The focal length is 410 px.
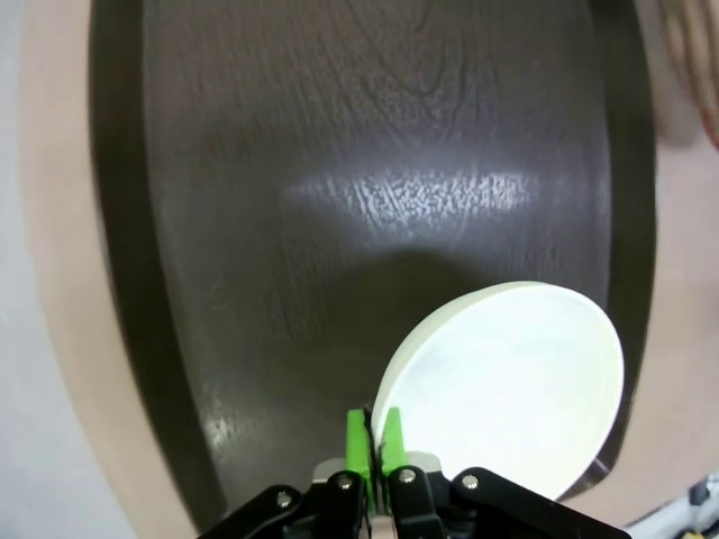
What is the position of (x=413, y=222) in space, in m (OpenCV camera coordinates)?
(0.033, -0.029, 0.208)

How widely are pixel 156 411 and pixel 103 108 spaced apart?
6.45 inches

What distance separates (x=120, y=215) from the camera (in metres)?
0.176

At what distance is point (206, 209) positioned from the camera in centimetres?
18.5

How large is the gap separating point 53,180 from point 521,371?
234 mm

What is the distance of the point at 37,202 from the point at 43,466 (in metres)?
0.176

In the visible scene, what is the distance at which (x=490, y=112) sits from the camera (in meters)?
0.197

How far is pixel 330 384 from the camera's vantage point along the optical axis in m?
0.222

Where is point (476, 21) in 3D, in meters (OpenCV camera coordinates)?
(0.069, -0.140, 0.184)

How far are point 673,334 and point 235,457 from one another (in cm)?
33.7

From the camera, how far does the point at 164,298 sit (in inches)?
7.52

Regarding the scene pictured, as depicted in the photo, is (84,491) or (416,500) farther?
(84,491)

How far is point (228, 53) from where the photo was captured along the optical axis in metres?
0.167

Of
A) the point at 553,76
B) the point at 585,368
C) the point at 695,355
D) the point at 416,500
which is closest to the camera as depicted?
the point at 416,500

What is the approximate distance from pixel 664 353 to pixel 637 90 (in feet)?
0.665

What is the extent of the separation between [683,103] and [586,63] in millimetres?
113

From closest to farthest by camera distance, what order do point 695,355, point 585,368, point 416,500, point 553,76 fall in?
point 416,500 < point 585,368 < point 553,76 < point 695,355

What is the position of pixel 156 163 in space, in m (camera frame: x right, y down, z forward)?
(-0.092, -0.054, 0.173)

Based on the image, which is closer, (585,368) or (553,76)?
(585,368)

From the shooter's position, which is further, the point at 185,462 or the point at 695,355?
the point at 695,355

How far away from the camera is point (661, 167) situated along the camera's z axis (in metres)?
0.227

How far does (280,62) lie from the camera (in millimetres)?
174

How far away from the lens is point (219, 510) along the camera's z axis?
227 mm
